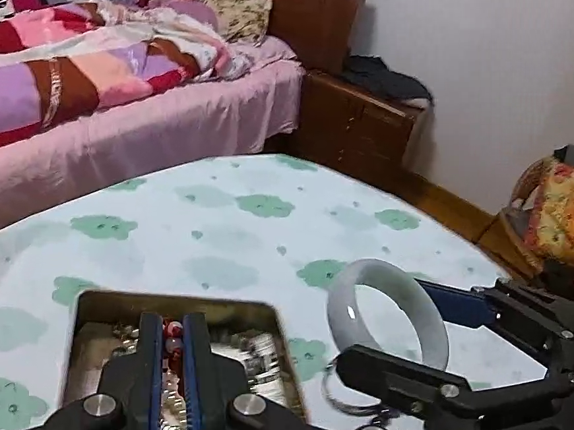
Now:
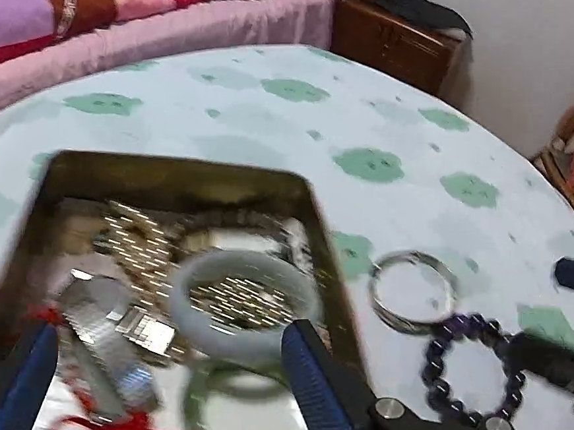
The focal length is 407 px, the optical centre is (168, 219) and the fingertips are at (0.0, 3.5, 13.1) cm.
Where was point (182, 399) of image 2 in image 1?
out of view
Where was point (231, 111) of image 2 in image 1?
[211, 231]
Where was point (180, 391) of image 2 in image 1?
out of view
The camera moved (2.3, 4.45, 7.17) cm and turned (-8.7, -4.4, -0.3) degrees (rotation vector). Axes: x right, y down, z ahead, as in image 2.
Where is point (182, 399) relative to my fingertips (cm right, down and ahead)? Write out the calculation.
Match in image 1: out of view, so can't triangulate
Depth ≈ 16.0 cm
Right of the camera ≈ 0.6 cm
Down from the camera ≈ 7.6 cm
Offset = (right, down, depth) - fingertips = (0.6, 7.6, 16.0) - (0.0, 3.5, 13.1) = (0.6, 4.1, 2.9) cm
Would closing now pinch that exact spot? no
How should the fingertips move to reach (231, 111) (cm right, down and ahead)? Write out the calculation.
Match in image 1: (211, 231)
Lens distortion: too large to triangulate
Depth ≈ 34.6 cm
Right of the camera ≈ 5.6 cm
Down from the camera ≈ -9.6 cm
Offset = (right, down, depth) - fingertips = (5.6, -9.6, 34.6) - (0.0, 3.5, 13.1) = (5.6, -13.1, 21.5) cm
Would closing now pinch that exact spot? no
